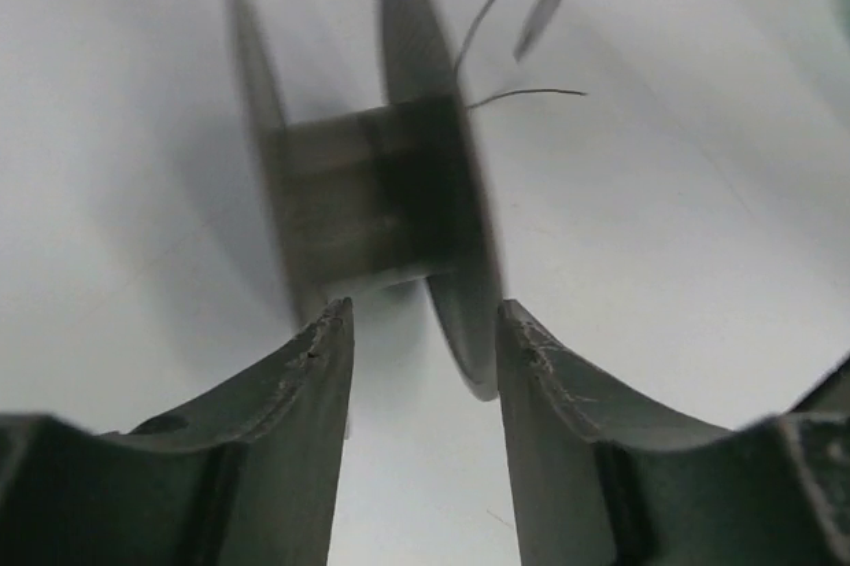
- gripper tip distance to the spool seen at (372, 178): 9.5 centimetres
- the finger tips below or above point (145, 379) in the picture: above
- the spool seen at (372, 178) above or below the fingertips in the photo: above
